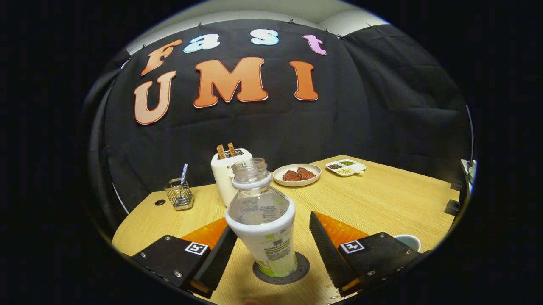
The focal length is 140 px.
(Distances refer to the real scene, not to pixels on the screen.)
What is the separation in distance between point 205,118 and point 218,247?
22.50 inches

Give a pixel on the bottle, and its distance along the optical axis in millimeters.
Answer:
(265,220), 93 millimeters

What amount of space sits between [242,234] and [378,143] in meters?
1.243

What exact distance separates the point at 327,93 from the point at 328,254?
884mm

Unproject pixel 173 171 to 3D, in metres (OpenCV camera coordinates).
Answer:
(-0.464, 0.070, 0.513)

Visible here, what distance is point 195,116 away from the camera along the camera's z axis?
0.498m

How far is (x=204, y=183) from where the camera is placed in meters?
0.567

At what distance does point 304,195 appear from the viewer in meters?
0.393

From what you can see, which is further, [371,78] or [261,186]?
[371,78]

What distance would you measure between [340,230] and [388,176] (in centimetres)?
48.1

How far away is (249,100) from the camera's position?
22.07 inches

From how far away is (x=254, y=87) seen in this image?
0.556m

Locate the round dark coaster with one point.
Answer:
(302, 267)

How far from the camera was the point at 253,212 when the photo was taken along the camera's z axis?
97mm

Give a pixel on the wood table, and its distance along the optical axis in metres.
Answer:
(382, 198), 0.286 metres

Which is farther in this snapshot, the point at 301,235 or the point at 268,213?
the point at 301,235

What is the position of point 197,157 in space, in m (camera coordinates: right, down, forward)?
(-0.338, -0.001, 0.538)

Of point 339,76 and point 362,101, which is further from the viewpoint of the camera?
point 362,101

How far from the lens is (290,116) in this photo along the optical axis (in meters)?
0.652

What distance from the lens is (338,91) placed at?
2.460ft
